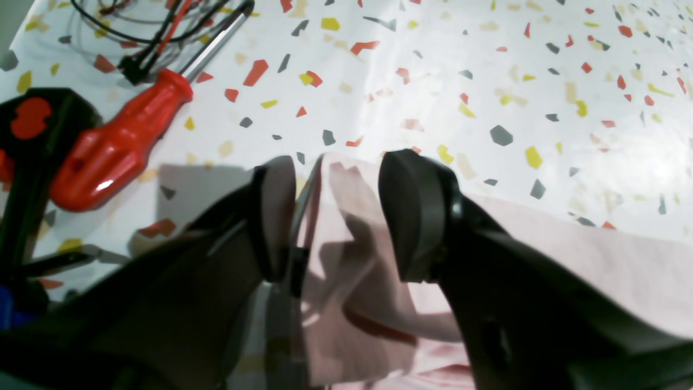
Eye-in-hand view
At which pixel can you see a red screwdriver, and how far away, in cm?
119,147, 14.0 centimetres

Please tell me the depth of the spot at 334,207 as seen from the camera. Answer in cm. Number only.
15.1

